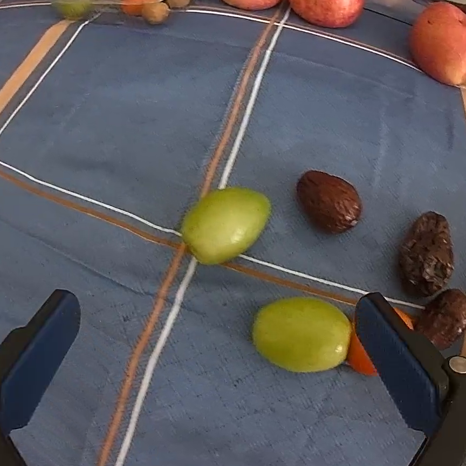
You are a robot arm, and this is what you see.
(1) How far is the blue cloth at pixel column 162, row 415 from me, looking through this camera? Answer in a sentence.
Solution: Measured from the camera, the blue cloth at pixel column 162, row 415 is 15.1cm away.
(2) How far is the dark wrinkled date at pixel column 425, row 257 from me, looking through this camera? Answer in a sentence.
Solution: Measured from the camera, the dark wrinkled date at pixel column 425, row 257 is 15.6cm away.
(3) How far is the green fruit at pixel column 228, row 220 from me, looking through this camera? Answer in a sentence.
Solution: Measured from the camera, the green fruit at pixel column 228, row 220 is 16.9cm away.
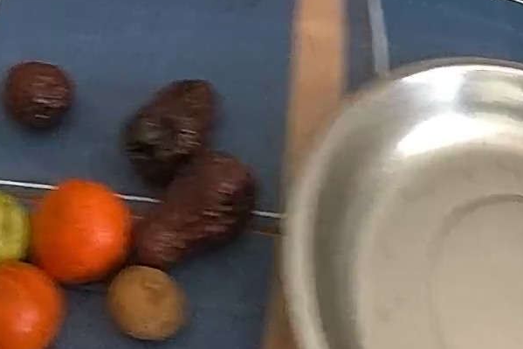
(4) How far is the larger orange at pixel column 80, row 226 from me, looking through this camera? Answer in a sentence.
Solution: Measured from the camera, the larger orange at pixel column 80, row 226 is 18.6cm away.
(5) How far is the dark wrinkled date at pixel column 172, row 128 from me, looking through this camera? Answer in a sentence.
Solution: Measured from the camera, the dark wrinkled date at pixel column 172, row 128 is 20.9cm away.
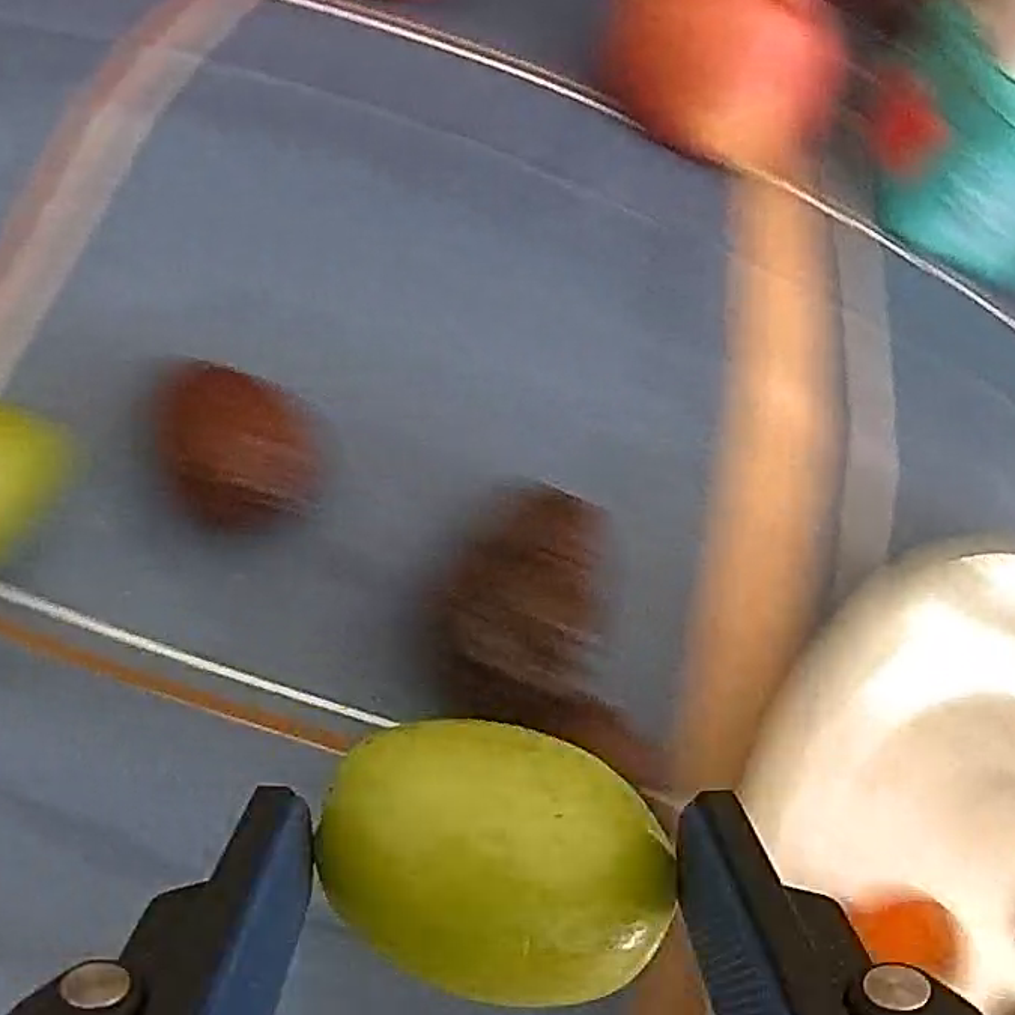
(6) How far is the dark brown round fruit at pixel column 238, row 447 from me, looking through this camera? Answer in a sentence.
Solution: Measured from the camera, the dark brown round fruit at pixel column 238, row 447 is 18.2cm away.
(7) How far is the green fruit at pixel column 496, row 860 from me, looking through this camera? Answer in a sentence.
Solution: Measured from the camera, the green fruit at pixel column 496, row 860 is 10.7cm away.
